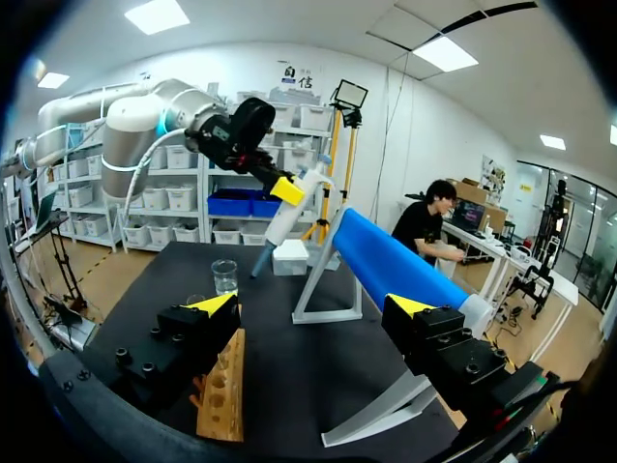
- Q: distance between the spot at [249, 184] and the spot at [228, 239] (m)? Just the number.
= 0.72
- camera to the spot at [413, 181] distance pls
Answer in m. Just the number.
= 2.61
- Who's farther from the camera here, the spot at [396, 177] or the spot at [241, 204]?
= spot at [396, 177]
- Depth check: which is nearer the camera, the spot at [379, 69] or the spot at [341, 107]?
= spot at [341, 107]
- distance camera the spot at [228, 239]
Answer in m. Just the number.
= 1.96
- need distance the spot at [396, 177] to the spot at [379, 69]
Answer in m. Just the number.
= 1.56
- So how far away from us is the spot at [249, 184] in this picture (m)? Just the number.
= 2.29
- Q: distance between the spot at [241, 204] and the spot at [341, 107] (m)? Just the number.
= 1.24
